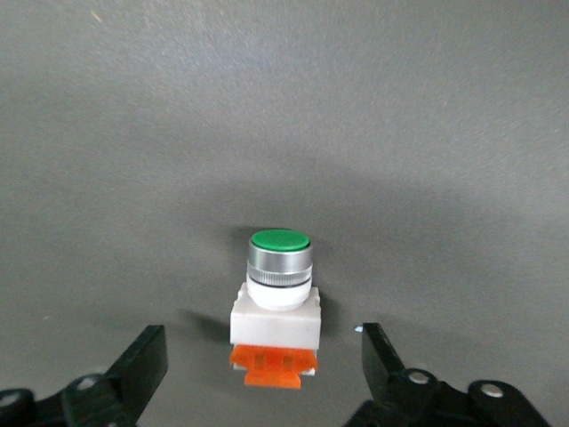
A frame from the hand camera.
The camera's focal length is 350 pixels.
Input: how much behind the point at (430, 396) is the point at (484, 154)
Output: Roughly 1.9 inches
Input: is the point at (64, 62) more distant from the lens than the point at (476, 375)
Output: Nope
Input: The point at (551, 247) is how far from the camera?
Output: Roughly 6.1 inches
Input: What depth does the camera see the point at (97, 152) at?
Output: Roughly 6.0 inches
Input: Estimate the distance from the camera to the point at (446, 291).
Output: Roughly 6.4 inches
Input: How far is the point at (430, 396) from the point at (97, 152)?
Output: Roughly 6.2 inches
